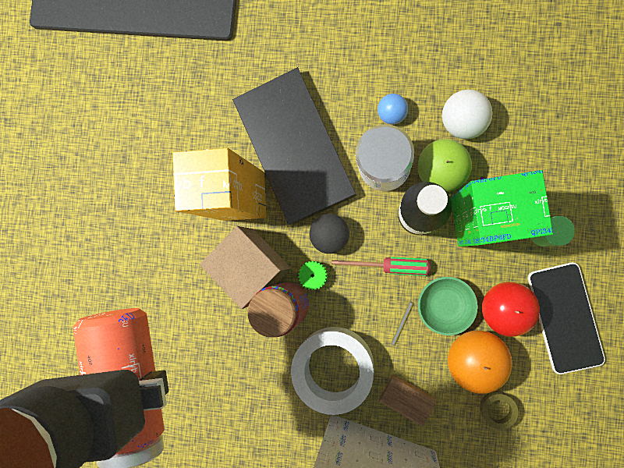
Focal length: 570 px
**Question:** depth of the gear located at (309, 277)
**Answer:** Maybe 0.805 m.

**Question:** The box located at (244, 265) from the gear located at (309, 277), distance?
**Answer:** Close to 0.106 m.

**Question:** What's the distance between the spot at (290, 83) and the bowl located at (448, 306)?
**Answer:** About 0.390 m apart.

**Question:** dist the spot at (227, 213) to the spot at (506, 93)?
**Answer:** 0.429 m

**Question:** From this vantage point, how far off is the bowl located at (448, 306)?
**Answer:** Around 0.798 m.

